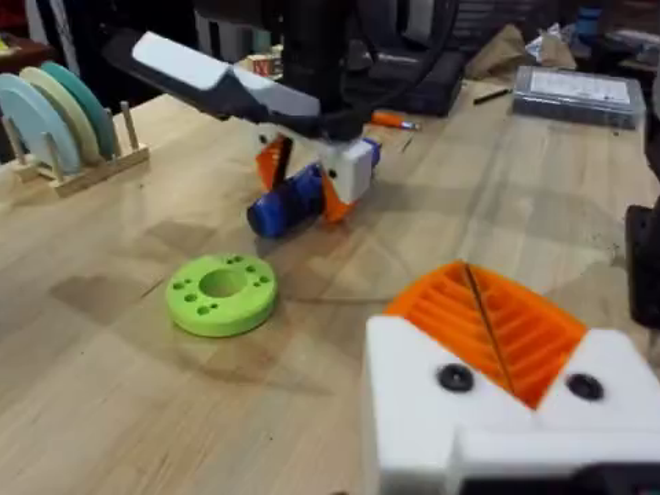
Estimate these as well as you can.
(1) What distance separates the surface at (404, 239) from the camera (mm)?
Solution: Approximately 502 mm.
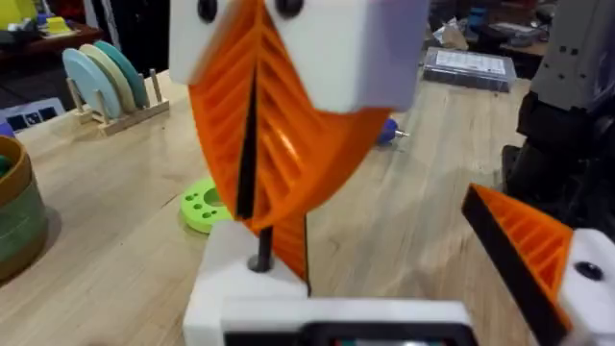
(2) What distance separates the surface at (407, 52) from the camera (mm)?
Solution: Approximately 106 mm.
